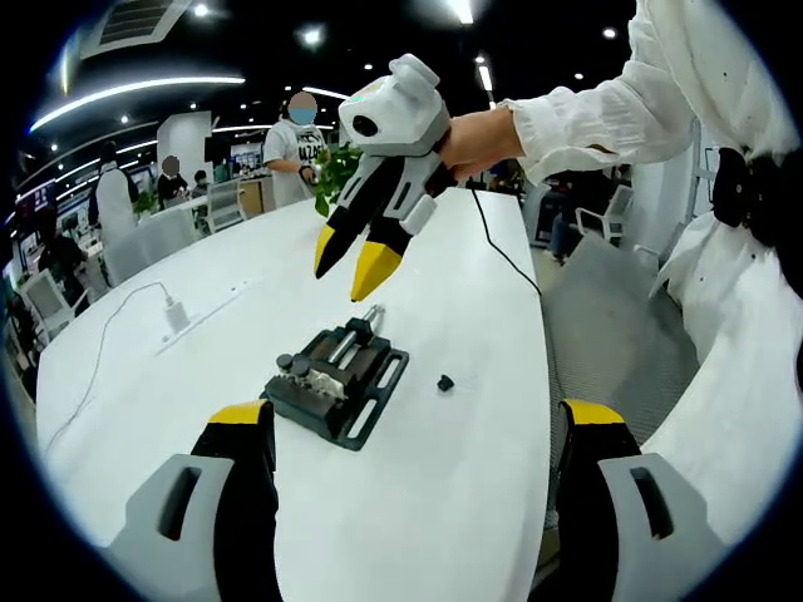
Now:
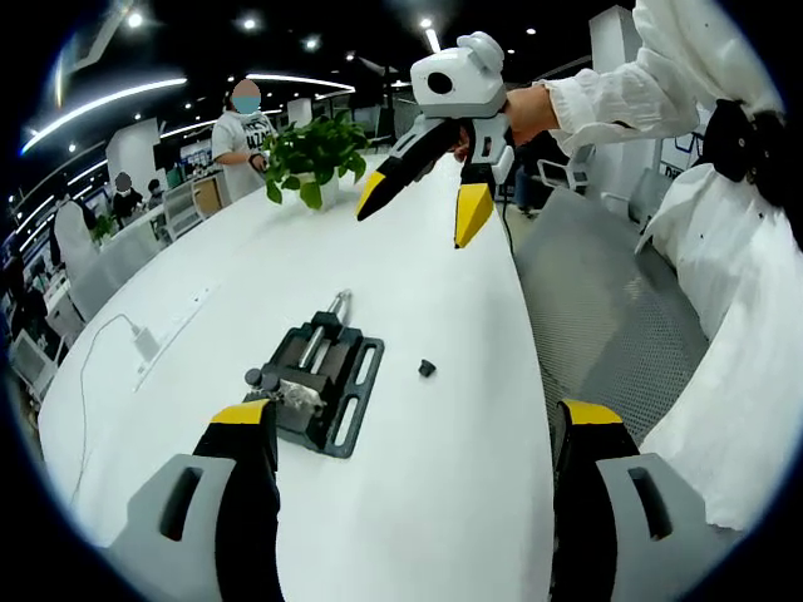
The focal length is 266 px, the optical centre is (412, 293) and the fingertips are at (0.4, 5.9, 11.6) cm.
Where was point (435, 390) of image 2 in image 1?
[451, 404]
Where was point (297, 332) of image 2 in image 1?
[330, 334]
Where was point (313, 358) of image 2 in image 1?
[342, 356]
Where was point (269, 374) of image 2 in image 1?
[299, 362]
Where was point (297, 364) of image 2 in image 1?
[327, 359]
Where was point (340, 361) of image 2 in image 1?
[367, 364]
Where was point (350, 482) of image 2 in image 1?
[358, 476]
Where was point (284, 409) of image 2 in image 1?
[307, 394]
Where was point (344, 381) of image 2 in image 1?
[366, 383]
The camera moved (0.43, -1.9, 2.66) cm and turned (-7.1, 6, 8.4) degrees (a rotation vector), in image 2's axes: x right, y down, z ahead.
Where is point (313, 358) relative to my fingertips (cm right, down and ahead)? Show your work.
In image 1: (342, 356)
Lens distortion: small
Corrected for the turn = (342, 356) rotated by (7.1, -6, -8.4) degrees = (321, 335)
Disparity in y = 335 - 358 = -23 px
Pixels from centre = 335 - 293 = 42 px
Depth = (focal length · move down - pixels from centre · move ahead) / disparity = (266 · (-1.9) - 42 · 2.66) / (-23) = (-505.4 - 111.72) / (-23) = -617.12 / (-23) = 26.8 cm
Right of the camera ≈ -10.8 cm
Down from the camera ≈ 7.0 cm
Offset = (right, down, depth) - fingertips = (-10.8, 7.0, 26.8) - (0.4, 5.9, 11.6) = (-11.2, 1.1, 15.2) cm
Would closing now pinch that exact spot? no
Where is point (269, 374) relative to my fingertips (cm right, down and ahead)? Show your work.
In image 1: (299, 362)
Lens distortion: too large to triangulate
Depth ≈ 20.8 cm
Right of the camera ≈ -13.0 cm
Down from the camera ≈ 7.4 cm
Offset = (right, down, depth) - fingertips = (-13.0, 7.4, 20.8) - (0.4, 5.9, 11.6) = (-13.4, 1.5, 9.2) cm
Would closing now pinch that exact spot? no
